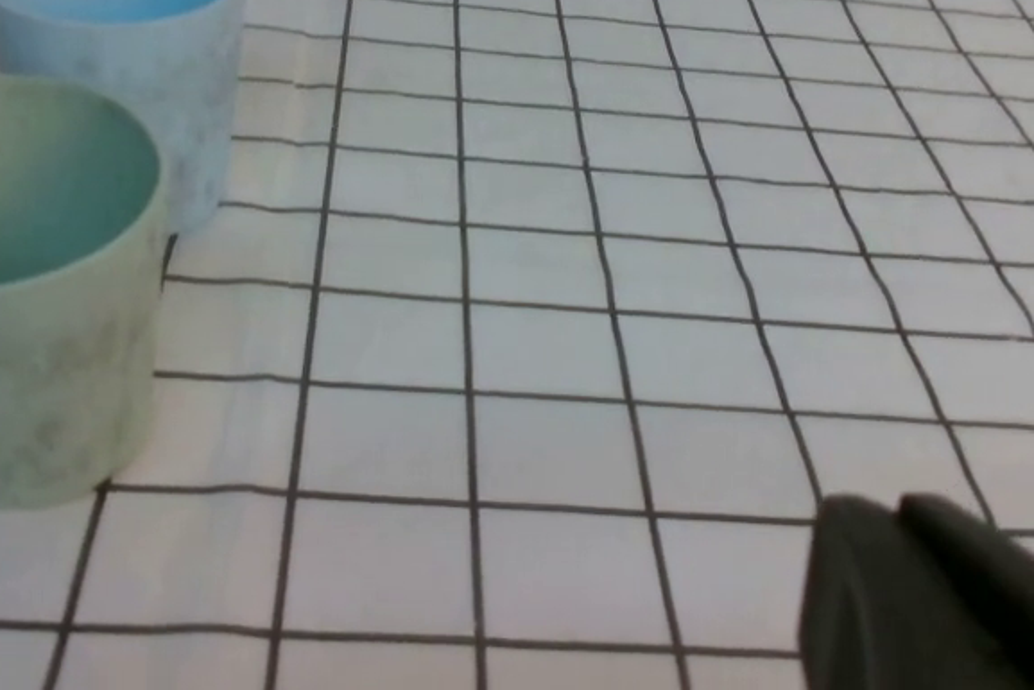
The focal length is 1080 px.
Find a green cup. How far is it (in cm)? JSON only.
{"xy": [15, 289], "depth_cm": 21.3}
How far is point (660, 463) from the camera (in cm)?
31.0
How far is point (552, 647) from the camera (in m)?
0.263
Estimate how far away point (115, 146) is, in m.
0.265
